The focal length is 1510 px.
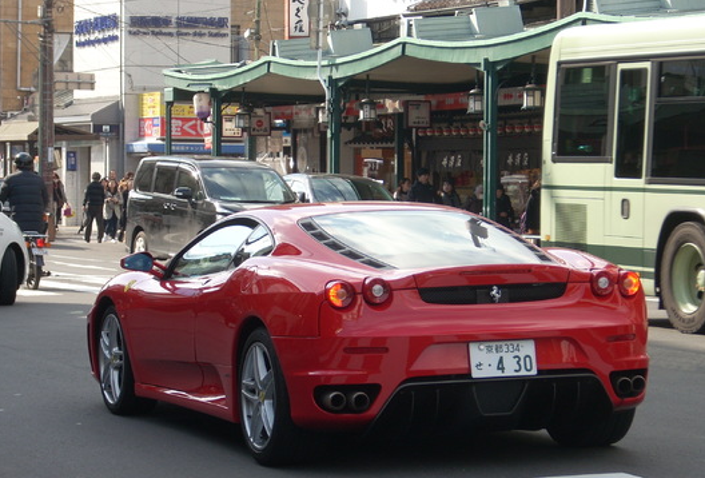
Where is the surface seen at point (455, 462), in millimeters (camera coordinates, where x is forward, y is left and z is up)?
(7778, -535, -1156)

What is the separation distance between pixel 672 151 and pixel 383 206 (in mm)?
7767

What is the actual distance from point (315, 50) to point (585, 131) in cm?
1555

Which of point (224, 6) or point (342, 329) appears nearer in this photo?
point (342, 329)

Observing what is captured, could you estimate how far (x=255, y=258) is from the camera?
26.6ft

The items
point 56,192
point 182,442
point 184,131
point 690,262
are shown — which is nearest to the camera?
point 182,442

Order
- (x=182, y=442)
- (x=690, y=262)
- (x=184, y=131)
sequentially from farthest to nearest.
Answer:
1. (x=184, y=131)
2. (x=690, y=262)
3. (x=182, y=442)

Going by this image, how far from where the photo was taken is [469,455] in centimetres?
798

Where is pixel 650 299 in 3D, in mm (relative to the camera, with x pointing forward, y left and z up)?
(20571, -4082, -831)

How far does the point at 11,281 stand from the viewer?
1852 cm

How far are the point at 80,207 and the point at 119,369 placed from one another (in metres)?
48.0

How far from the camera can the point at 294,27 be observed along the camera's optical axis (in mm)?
42498

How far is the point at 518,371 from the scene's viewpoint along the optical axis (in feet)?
24.0

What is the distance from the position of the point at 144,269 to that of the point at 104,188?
3353cm

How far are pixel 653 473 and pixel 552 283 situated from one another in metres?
1.07

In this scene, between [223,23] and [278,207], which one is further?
[223,23]

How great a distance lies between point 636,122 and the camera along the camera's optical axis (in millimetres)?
16216

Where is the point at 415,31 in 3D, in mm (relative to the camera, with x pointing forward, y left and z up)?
(27382, -1150, 3765)

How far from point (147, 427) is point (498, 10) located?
736 inches

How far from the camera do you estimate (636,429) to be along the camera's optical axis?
8.95m

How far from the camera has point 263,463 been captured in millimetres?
7669

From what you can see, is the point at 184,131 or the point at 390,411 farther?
the point at 184,131

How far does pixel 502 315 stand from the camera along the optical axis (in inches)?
289
